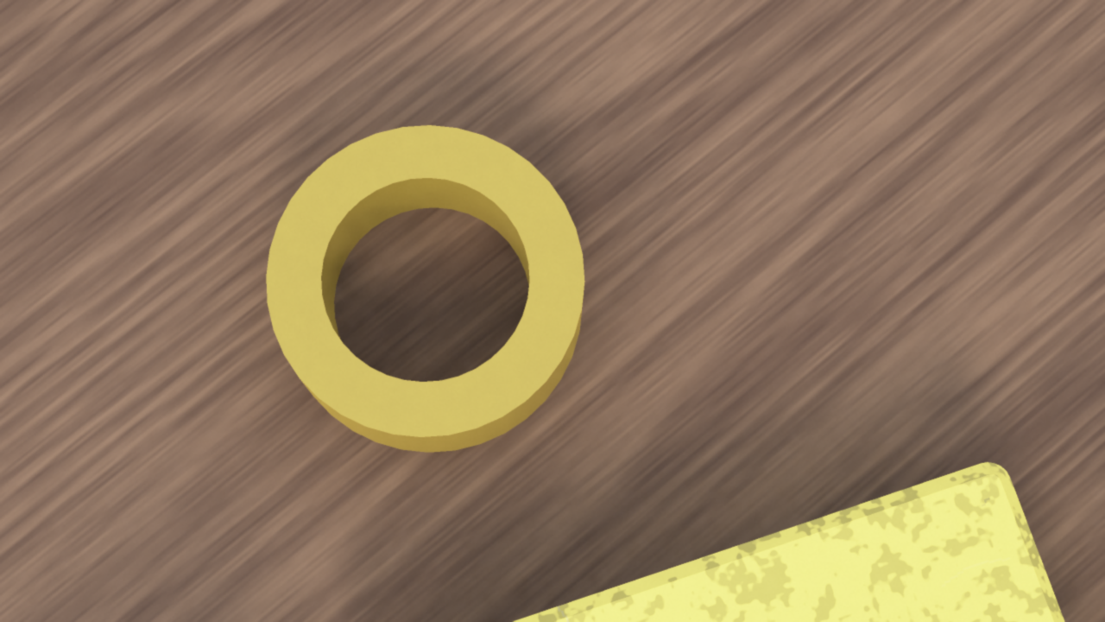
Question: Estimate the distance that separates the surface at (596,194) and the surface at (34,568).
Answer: roughly 10.8 cm

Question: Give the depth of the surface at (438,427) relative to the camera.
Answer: roughly 29.8 cm

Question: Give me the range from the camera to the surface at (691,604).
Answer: roughly 28.5 cm

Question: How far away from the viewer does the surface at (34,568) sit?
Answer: roughly 31.3 cm

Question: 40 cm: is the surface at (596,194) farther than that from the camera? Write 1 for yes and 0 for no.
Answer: 0

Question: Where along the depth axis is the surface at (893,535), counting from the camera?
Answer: roughly 28.7 cm

